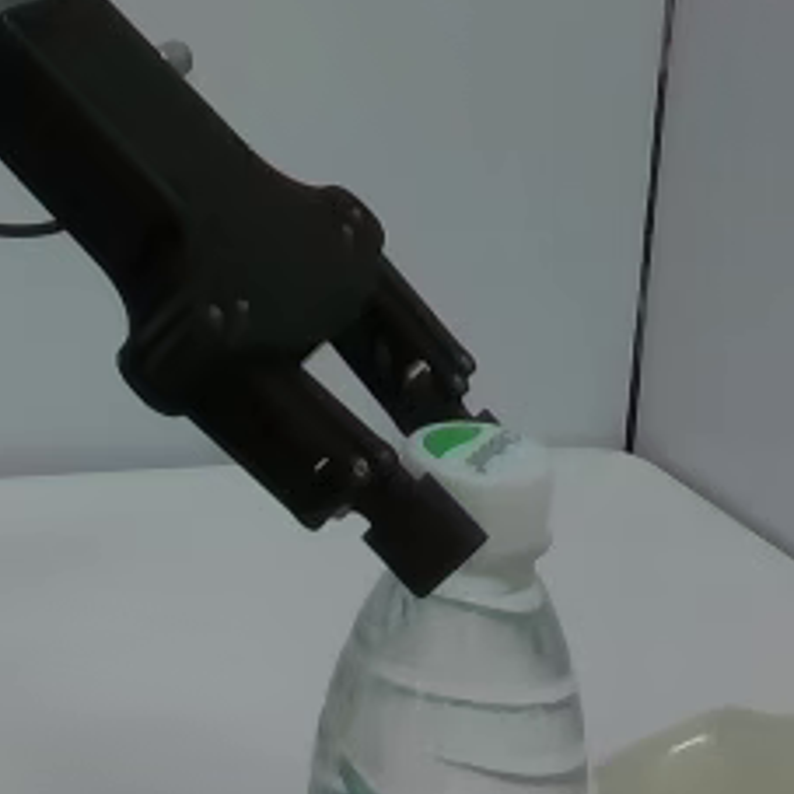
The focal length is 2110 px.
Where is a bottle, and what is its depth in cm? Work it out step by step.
Position in the image: (452, 746)
Endpoints: (332, 674), (577, 684)
Size in pixels = sqrt((577 - 332)**2 + (684 - 674)**2) = 245 px
Physical size ~ 5.4 cm
Distance = focal length * physical size / size in pixels = 2110 * 5.4 / 245 = 46.5 cm
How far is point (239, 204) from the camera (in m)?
0.445
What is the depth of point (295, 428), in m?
0.432
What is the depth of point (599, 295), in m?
1.014
